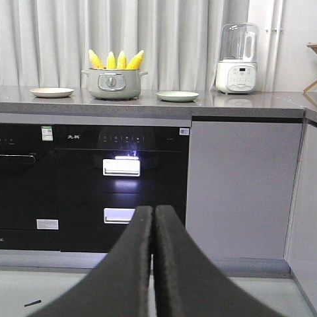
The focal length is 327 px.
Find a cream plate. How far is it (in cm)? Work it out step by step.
Location: (51, 92)
Opposite edges: (31, 92), (72, 92)
Size in pixels = 72 - 31 = 41 px
Real size ≈ 18.5 cm
Distance = focal length · real size / size in pixels = 327 · 18.5 / 41 = 147.5 cm
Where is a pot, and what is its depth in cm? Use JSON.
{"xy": [113, 84], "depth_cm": 141.0}
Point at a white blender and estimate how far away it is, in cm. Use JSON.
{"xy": [236, 59], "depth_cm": 179.4}
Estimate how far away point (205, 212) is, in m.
1.49
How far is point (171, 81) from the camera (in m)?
2.00
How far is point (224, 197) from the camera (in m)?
1.47
